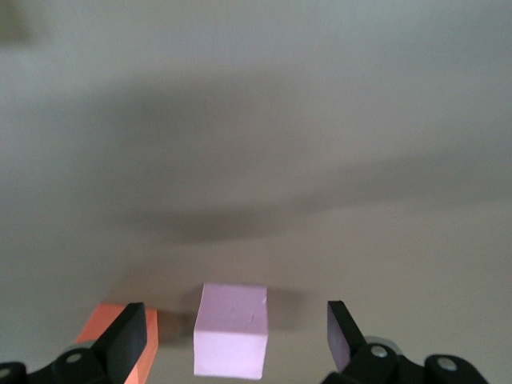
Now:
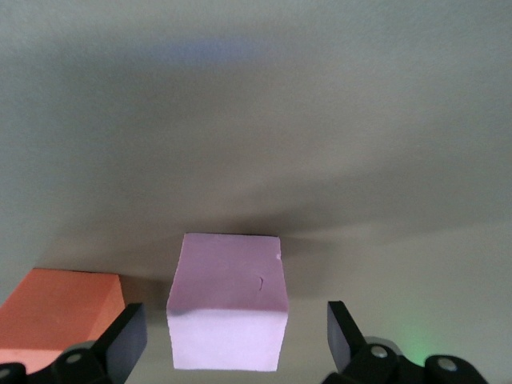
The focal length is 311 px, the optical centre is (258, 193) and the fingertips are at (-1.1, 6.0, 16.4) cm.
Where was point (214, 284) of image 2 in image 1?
[222, 317]
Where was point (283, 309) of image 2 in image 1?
[265, 334]
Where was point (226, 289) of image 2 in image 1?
[229, 320]
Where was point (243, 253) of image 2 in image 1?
[242, 297]
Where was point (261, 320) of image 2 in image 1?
[250, 341]
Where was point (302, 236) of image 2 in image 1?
[282, 286]
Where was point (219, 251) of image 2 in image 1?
[227, 296]
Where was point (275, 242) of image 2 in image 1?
[263, 290]
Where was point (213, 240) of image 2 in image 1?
[222, 287]
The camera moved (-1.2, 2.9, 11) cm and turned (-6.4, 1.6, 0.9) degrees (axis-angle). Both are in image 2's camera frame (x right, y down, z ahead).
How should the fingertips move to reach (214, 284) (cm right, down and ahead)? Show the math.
Same point in image 1: (222, 317)
Lens distortion: small
Corrected for the turn = (222, 317) rotated by (6.4, -1.6, -0.9) degrees = (216, 279)
Shift in y = 279 − 284 = -5 px, too small to triangulate
Estimated depth ≈ 16.4 cm
Right of the camera = (x − centre x) × depth / focal length = (214 − 258) × 16.4 / 311 = -2.3 cm
Down from the camera = (y − centre y) × depth / focal length = (284 − 193) × 16.4 / 311 = 4.8 cm
From the fingertips = (right, down, depth) − fingertips = (-2.3, 4.8, 16.4) − (-1.1, 6.0, 16.4) = (-1.2, -1.2, 0.0) cm
Would the fingertips close on that exact spot? maybe
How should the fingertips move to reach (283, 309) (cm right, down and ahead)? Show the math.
Same point in image 1: (265, 334)
Lens distortion: small
Corrected for the turn = (265, 334) rotated by (6.4, -1.6, -0.9) degrees = (258, 294)
Shift in x = 258 − 283 = -25 px
Pixels from centre = 258 − 258 = 0 px
Depth = (focal length × move right − pixels from centre × move ahead) / shift = (311 × (-1.2) − 0 × 11) / (-25) = (-373.2 − 0) / (-25) = -373.2 / (-25) = 14.9 cm
Right of the camera = (x − centre x) × depth / focal length = (283 − 258) × 14.9 / 311 = 1.2 cm
Down from the camera = (y − centre y) × depth / focal length = (309 − 193) × 14.9 / 311 = 5.6 cm
From the fingertips = (right, down, depth) − fingertips = (1.2, 5.6, 14.9) − (-1.1, 6.0, 16.4) = (2.3, -0.4, -1.5) cm
Would the fingertips close on that exact spot? maybe
